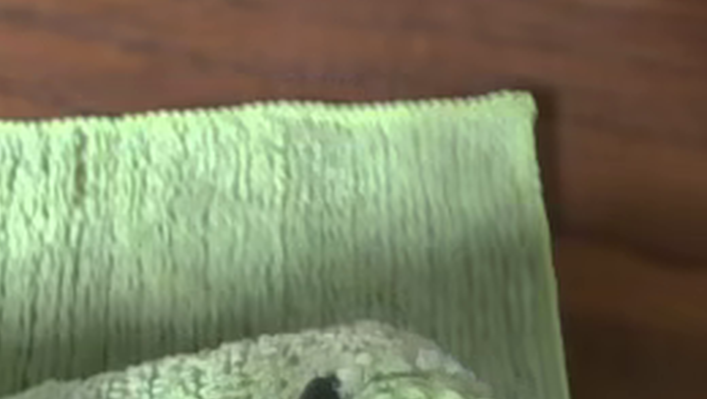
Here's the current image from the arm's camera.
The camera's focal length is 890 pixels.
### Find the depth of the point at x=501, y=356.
It's about 176 millimetres away.

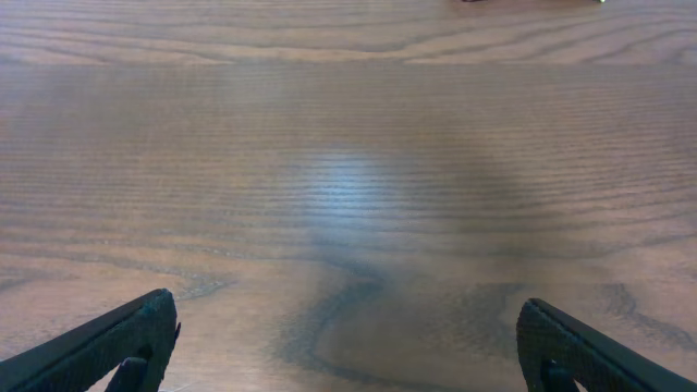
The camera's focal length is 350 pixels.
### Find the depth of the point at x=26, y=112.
It's about 259 millimetres away.

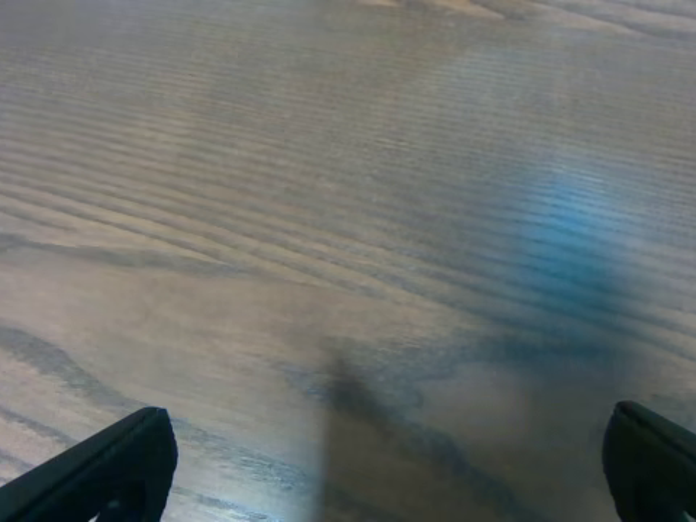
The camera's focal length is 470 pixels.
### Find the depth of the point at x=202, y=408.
It's about 180 millimetres away.

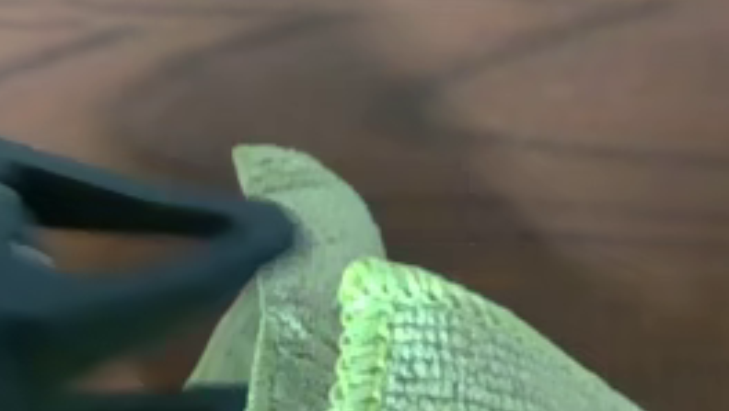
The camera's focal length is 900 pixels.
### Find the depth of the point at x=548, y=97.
It's about 317 millimetres away.

